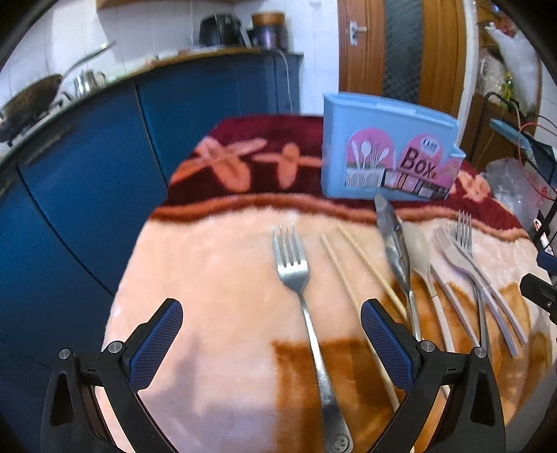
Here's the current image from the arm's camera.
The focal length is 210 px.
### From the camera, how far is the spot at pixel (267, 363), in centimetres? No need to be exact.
12 cm.

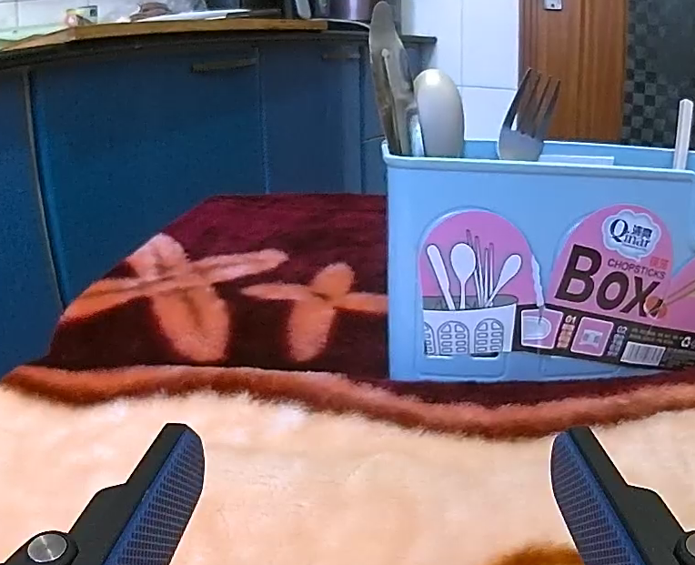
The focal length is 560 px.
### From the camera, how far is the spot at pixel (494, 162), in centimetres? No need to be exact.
22 cm.

